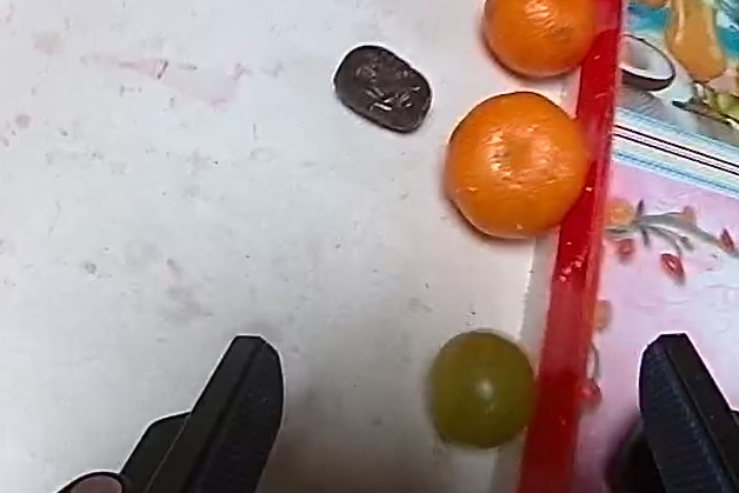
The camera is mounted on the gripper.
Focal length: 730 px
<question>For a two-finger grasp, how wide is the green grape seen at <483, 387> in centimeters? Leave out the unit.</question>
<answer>2.3</answer>
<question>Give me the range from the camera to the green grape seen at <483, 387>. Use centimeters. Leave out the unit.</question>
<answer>14.5</answer>
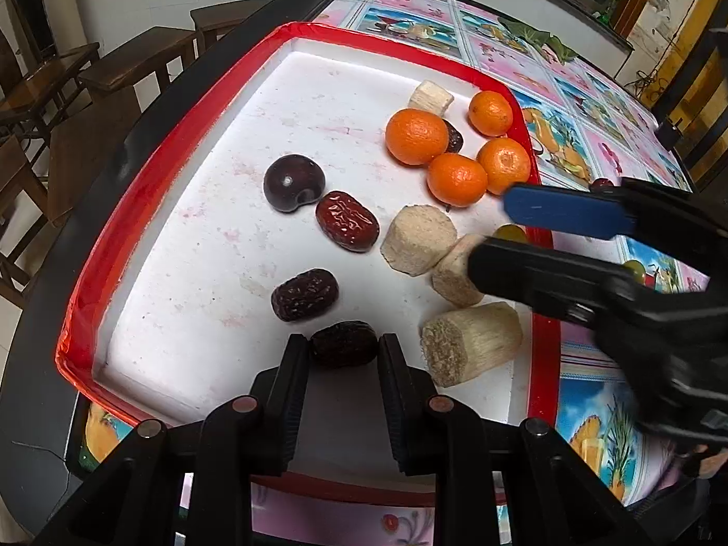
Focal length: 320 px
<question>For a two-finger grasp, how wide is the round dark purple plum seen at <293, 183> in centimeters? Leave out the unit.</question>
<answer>3.0</answer>
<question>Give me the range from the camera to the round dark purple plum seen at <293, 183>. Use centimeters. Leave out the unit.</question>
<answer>14.4</answer>
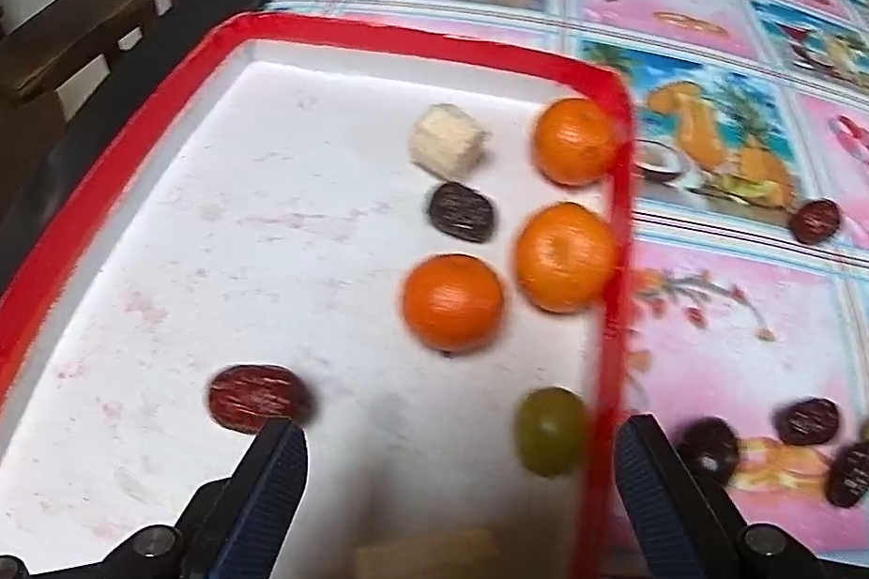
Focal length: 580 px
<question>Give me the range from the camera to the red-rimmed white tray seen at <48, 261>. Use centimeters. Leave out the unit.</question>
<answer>17.9</answer>
